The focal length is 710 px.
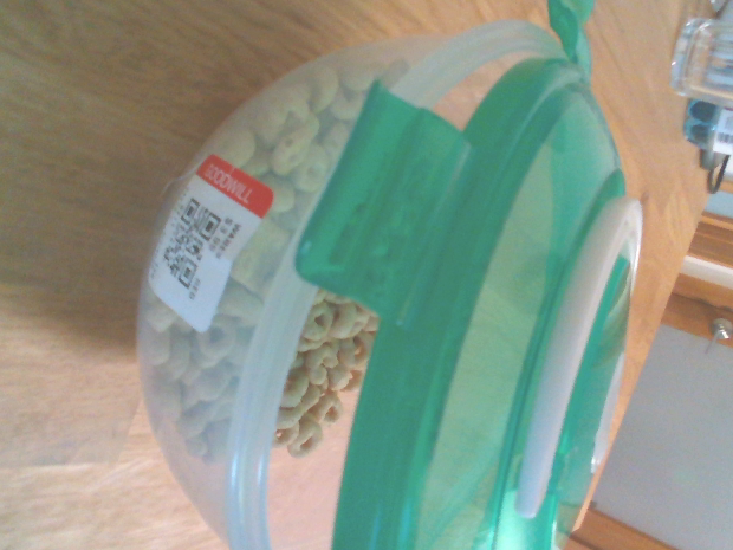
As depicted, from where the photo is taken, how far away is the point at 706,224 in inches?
95.64

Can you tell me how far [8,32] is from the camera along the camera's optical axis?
0.555 feet

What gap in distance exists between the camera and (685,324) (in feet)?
8.664

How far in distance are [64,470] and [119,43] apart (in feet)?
0.427

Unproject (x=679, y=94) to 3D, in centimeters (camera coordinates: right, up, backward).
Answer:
(28.1, 16.3, -64.6)

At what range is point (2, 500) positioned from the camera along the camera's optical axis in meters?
0.211

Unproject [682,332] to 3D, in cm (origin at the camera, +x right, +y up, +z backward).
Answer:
(115.0, -21.1, -262.2)

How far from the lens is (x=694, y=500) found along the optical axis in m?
2.344

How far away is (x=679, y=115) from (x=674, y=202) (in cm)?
15.1

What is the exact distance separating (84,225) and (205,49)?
0.063 metres

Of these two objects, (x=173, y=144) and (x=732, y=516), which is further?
(x=732, y=516)

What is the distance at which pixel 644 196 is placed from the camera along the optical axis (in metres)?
0.696

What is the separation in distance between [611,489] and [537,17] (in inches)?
93.48

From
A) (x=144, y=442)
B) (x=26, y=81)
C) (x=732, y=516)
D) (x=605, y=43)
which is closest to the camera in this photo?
(x=26, y=81)

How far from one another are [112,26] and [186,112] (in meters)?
0.035

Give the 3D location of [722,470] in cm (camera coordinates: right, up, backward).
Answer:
(116.2, -63.7, -235.5)

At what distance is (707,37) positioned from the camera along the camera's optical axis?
0.596 m

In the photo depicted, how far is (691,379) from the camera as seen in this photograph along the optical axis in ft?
8.331

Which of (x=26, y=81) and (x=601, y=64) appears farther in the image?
(x=601, y=64)

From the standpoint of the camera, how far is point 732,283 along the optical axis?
8.159 feet

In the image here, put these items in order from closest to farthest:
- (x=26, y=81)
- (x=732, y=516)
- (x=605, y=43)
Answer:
(x=26, y=81) → (x=605, y=43) → (x=732, y=516)

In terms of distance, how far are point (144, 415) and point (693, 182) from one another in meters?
0.813

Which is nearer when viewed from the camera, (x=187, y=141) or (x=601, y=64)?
(x=187, y=141)
